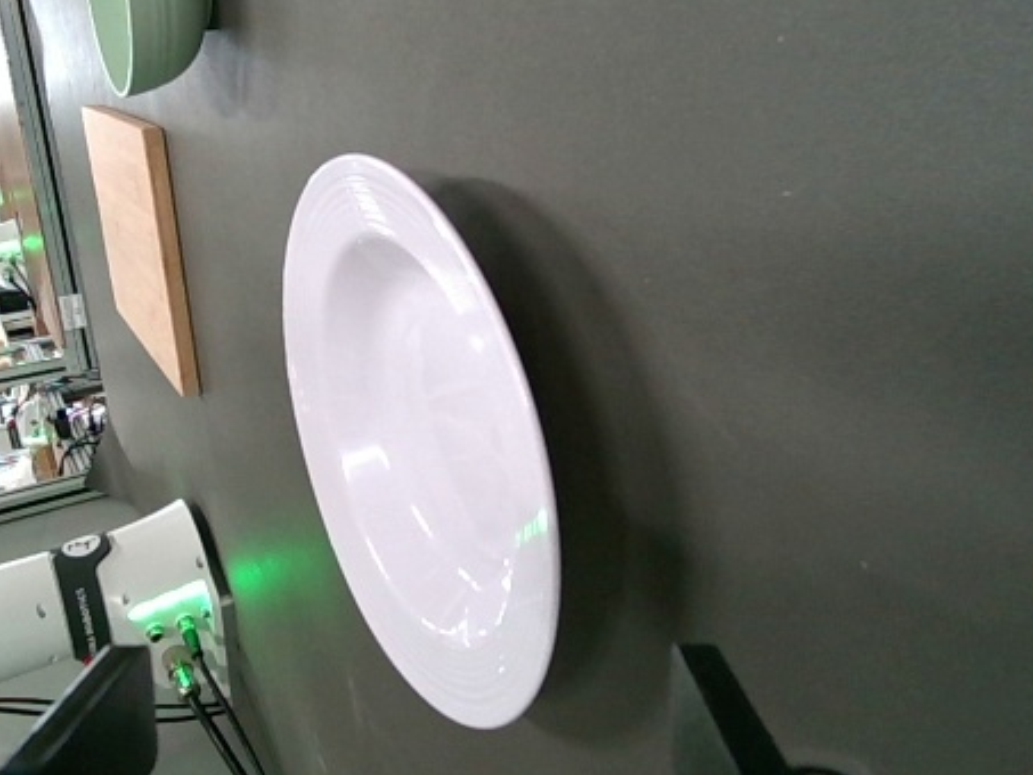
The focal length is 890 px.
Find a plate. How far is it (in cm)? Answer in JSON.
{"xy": [409, 388], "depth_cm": 37.5}
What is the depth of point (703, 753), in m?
0.128
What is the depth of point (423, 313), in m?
0.347
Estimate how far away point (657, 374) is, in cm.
24.8
